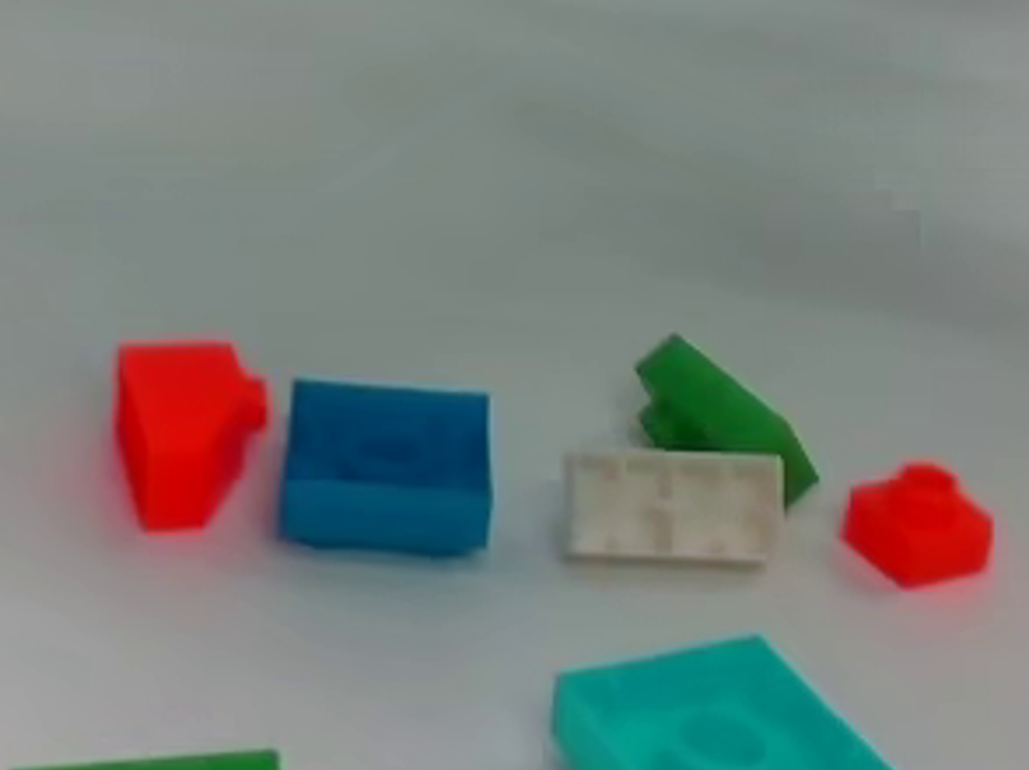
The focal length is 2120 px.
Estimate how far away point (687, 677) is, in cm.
28.1
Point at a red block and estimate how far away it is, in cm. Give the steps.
Pixel: (194, 404)
Edge pixels: (120, 437), (246, 437)
Span in the image = 246 - 120 = 126 px
True span: about 2.0 cm
Distance = focal length * true span / span in the image = 2120 * 2.0 / 126 = 33.7 cm
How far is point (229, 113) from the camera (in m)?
0.477
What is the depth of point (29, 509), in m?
0.327
